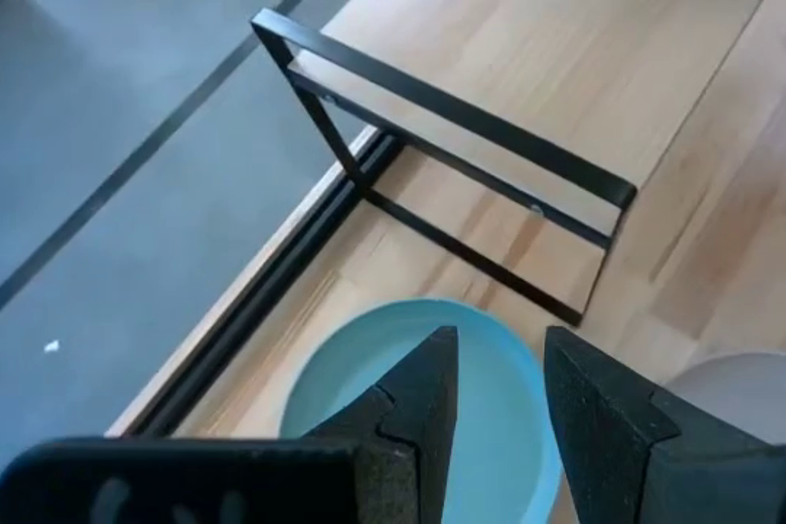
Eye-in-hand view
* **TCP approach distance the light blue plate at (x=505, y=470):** 0.143 m.
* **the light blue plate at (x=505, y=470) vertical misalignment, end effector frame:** Down by 0.172 m.
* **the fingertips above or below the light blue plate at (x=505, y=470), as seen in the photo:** Above.
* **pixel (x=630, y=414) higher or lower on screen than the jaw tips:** Lower.
